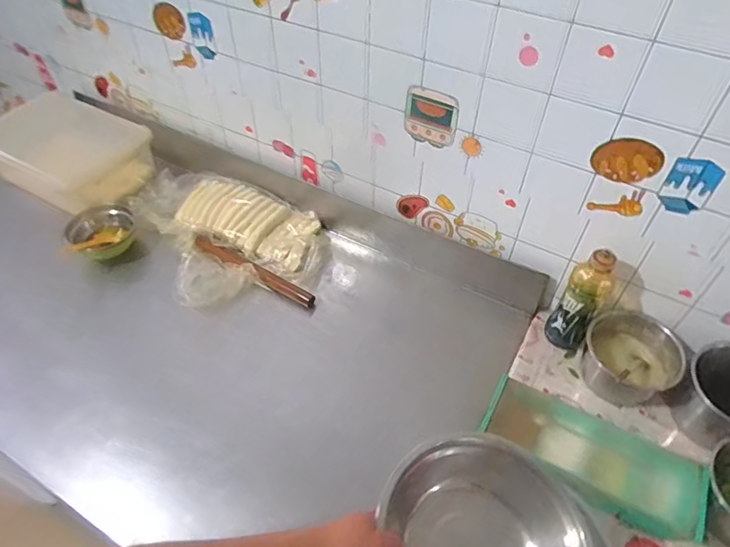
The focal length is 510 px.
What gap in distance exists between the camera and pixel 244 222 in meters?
1.13

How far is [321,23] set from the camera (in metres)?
0.85

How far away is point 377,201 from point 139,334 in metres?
0.55

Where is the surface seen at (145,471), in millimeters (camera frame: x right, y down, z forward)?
(-345, 313, 799)

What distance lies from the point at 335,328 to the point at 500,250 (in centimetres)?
34.9

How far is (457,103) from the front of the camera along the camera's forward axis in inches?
32.34

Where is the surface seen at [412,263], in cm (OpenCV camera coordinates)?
(10.3, -2.2, 110.9)

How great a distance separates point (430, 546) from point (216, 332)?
0.56 m

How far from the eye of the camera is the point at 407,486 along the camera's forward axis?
0.60 m

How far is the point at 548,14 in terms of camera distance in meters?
0.67

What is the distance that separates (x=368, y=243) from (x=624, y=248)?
1.645ft

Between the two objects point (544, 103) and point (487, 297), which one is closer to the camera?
point (544, 103)

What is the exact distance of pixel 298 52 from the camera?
91.2 cm

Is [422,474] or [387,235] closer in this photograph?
[422,474]

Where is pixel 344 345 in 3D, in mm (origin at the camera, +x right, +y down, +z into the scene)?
(-40, 138, 971)

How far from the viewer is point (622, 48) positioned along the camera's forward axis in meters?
0.65

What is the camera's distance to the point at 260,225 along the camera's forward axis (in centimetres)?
113.3

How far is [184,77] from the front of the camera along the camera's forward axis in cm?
111.2

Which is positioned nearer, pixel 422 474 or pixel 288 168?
pixel 422 474

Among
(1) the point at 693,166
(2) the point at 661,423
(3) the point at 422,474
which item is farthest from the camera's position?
(2) the point at 661,423

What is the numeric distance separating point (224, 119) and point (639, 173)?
0.81 m

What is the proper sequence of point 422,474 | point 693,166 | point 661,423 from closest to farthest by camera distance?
point 422,474
point 693,166
point 661,423

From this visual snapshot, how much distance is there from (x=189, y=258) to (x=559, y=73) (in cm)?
72.2
